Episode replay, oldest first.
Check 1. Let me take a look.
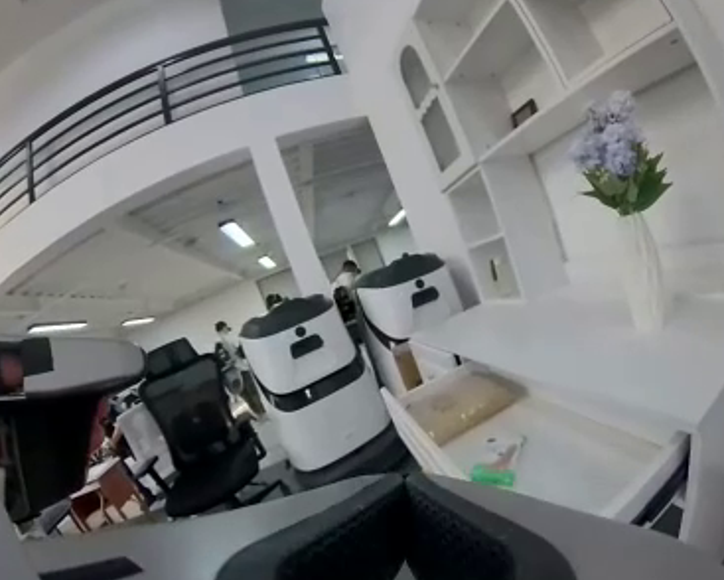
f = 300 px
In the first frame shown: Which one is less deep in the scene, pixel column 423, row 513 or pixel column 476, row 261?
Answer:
pixel column 423, row 513
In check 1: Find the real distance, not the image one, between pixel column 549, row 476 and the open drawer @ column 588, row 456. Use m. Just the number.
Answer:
0.073
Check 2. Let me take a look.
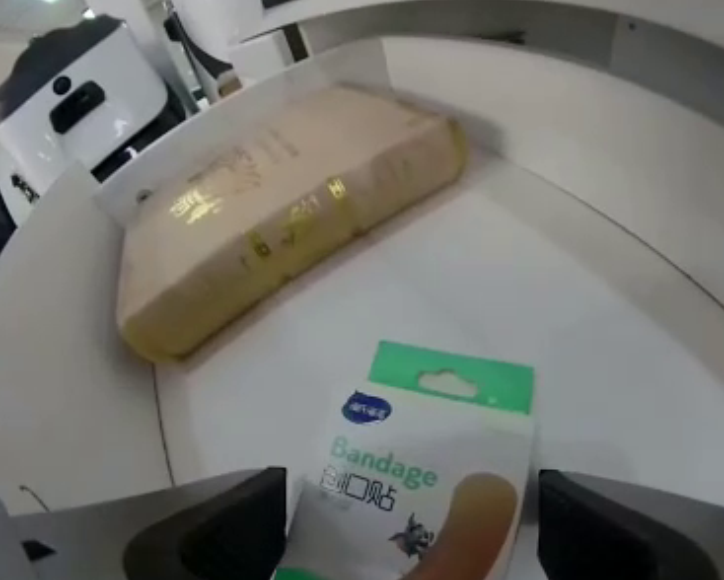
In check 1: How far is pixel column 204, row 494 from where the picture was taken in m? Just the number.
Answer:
1.126
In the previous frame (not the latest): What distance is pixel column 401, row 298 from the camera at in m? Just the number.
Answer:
1.520
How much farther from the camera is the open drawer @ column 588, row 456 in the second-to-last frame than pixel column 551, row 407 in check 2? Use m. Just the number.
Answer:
0.239
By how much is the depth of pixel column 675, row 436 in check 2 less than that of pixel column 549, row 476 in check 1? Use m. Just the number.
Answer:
0.270
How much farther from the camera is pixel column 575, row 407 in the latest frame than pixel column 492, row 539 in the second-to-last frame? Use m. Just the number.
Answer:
0.036
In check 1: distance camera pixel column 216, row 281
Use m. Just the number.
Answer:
4.590
